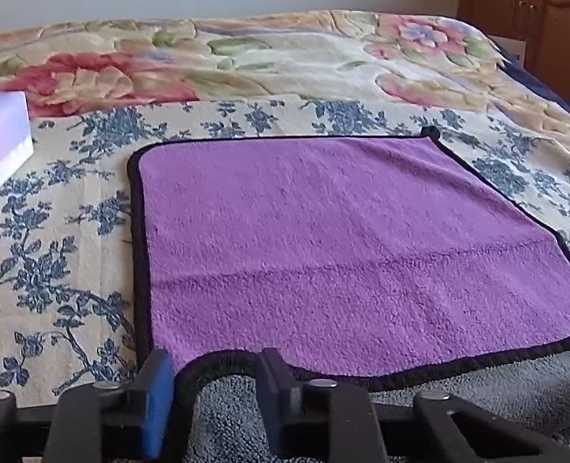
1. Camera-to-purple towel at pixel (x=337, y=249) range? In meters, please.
Measured from the camera, the purple towel at pixel (x=337, y=249) is 0.299 m away.
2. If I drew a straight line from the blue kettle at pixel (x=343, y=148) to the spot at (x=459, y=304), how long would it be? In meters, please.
I can't answer that: there isn't a blue kettle in the photo.
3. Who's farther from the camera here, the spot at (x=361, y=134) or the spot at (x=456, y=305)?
Between the spot at (x=456, y=305) and the spot at (x=361, y=134), the one that lies farther from the camera is the spot at (x=361, y=134).
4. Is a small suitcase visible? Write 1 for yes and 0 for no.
0
